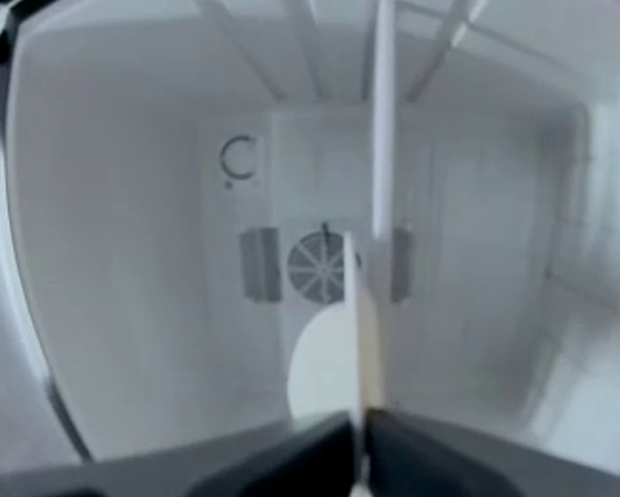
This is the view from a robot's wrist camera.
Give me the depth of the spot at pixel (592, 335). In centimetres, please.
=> Its depth is about 16.6 cm.
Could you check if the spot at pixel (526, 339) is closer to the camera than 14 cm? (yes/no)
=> no
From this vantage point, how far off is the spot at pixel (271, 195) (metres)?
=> Its depth is about 0.300 m.
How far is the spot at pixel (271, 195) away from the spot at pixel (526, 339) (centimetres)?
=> They're about 33.6 cm apart.
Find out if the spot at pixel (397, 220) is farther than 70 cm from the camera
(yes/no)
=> no
